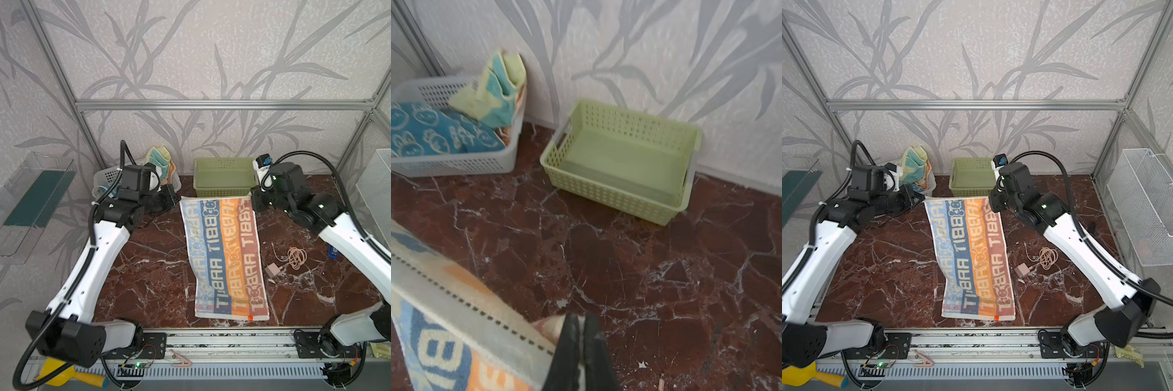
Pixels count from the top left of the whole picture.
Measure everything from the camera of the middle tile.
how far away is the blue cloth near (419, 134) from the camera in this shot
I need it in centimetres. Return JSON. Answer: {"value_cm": 46}
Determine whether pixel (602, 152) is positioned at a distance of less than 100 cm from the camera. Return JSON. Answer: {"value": true}
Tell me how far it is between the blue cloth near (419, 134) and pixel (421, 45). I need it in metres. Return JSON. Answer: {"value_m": 0.31}
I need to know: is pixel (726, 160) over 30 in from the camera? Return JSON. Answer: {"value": false}
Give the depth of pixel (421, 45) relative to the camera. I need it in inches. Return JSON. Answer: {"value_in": 23}
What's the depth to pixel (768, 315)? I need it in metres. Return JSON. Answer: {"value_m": 0.39}
